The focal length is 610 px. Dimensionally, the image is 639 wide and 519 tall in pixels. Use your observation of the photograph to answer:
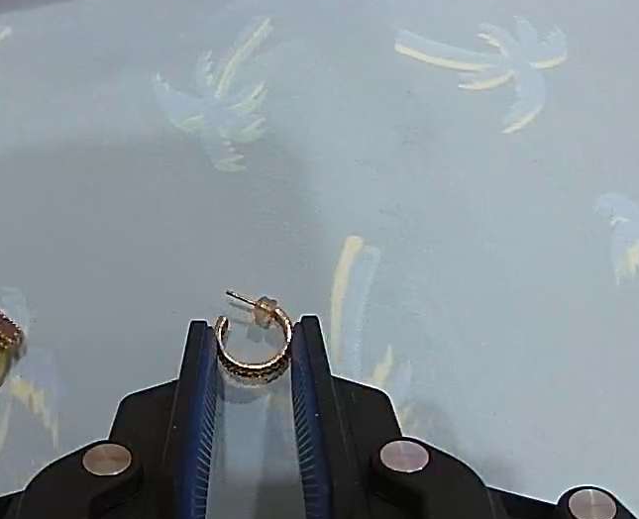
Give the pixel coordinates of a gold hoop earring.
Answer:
(248, 346)

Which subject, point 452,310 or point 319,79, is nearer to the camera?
point 452,310

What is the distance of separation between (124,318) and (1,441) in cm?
4.4

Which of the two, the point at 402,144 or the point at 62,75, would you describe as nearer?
the point at 402,144

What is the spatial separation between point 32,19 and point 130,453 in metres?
0.18

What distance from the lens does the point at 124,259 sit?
15.0cm

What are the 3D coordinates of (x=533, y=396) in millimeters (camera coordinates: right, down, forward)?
(47, 30, 126)

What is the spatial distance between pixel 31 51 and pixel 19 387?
12.1 centimetres

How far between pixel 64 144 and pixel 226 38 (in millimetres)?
60

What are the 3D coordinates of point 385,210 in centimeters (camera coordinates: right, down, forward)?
(1.6, -1.2, 14.9)

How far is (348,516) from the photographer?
7.7 cm

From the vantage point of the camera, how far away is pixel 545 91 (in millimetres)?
160

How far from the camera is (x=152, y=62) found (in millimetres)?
180

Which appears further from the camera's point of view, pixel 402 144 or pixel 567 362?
pixel 402 144

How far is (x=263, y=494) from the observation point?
12.2 cm

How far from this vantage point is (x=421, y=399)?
128 mm

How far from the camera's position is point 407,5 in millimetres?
179

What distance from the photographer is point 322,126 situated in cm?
16.2
